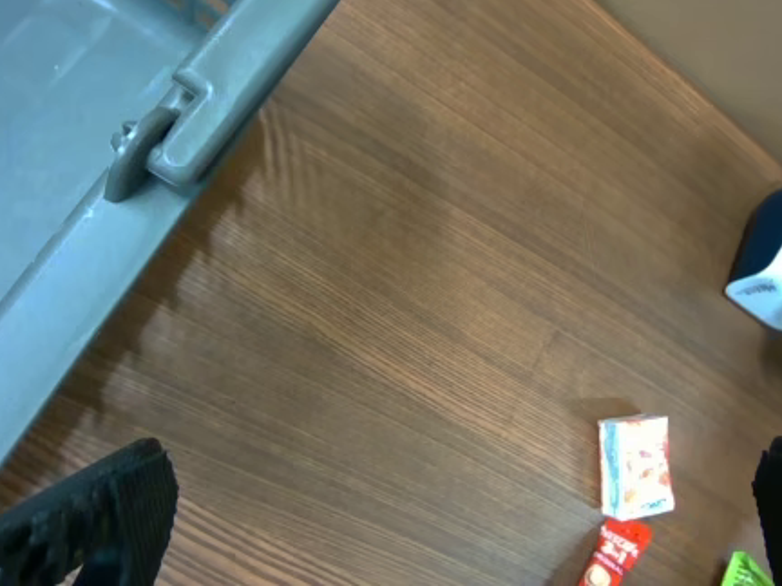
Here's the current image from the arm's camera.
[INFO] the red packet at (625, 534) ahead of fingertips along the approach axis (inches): 9.5
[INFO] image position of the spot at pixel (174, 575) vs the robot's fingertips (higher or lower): lower
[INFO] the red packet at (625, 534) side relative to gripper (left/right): right
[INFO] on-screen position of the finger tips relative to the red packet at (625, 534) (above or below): above
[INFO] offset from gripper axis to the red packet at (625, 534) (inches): 4.7 right, 12.3 down
